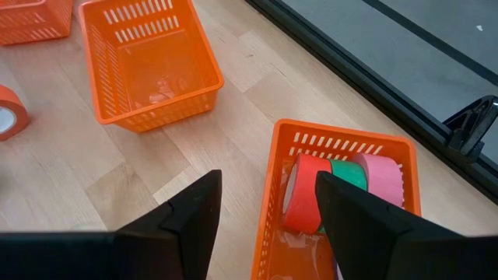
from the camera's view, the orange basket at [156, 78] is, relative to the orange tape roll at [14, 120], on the right.
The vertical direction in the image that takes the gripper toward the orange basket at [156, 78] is up.
